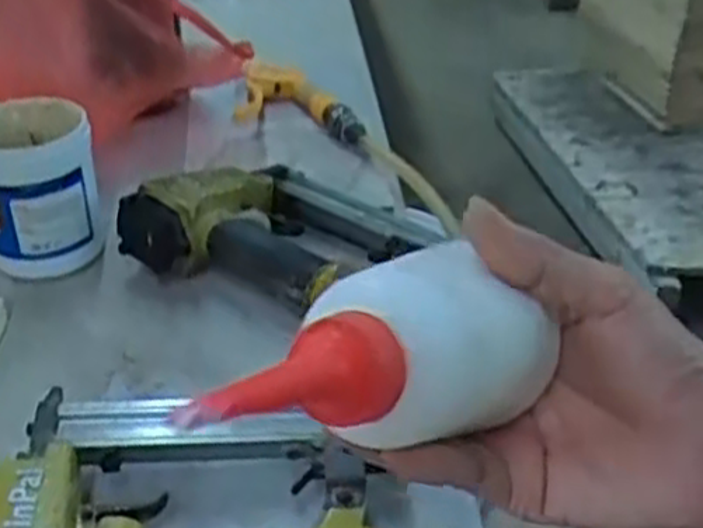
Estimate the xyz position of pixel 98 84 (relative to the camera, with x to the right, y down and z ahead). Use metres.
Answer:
(-0.190, -0.135, 0.734)

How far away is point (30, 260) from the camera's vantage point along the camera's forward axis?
2.005 feet

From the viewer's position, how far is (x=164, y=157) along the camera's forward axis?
785mm

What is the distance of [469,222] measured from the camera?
31.2 cm

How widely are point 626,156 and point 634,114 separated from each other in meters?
0.142

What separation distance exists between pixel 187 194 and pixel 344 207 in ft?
0.352

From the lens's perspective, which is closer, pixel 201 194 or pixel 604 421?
pixel 604 421

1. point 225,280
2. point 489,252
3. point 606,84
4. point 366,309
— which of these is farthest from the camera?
point 606,84

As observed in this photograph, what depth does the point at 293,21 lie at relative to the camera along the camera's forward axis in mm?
1084

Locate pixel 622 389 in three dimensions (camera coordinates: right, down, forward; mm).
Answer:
(87, 40, 319)

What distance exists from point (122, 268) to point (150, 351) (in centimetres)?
9.4

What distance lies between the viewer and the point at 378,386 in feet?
0.818

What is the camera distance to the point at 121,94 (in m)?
0.744

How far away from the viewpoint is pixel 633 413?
319 mm

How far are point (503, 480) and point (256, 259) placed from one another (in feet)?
1.027

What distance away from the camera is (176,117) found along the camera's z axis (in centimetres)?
82.2

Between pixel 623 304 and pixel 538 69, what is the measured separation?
1.924 metres

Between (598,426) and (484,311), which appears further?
(598,426)

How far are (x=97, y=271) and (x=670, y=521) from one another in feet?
1.398

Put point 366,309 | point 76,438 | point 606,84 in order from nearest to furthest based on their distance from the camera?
point 366,309 < point 76,438 < point 606,84

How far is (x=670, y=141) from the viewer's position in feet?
6.286

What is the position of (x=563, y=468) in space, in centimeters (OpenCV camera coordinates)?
(7.0, 6.7, 32.7)
